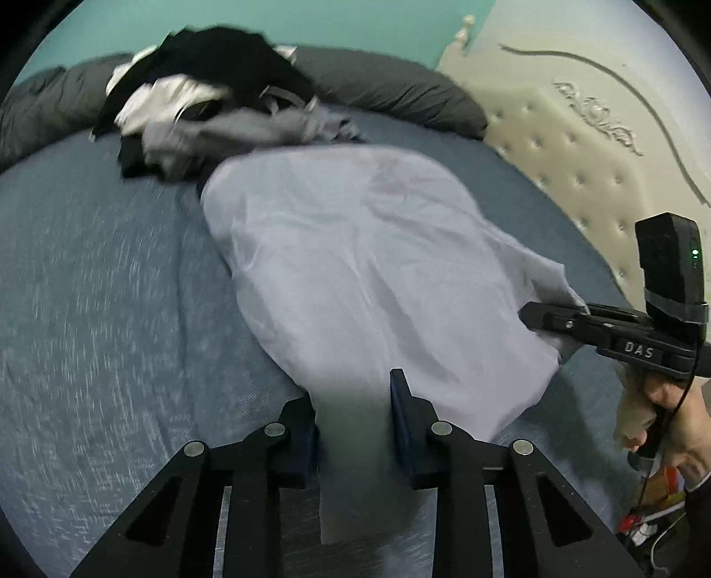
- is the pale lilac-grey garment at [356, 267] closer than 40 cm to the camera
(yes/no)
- Yes
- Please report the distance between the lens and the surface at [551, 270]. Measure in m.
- Maybe 0.173 m.
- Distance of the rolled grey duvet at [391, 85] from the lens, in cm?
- About 60.4 cm.
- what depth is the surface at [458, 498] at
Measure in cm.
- It's roughly 4.8 cm from the lens.
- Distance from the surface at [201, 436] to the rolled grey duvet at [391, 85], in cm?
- Around 88.0 cm, point to point.
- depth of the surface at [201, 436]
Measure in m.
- The camera is 0.154 m from the surface at [201, 436].
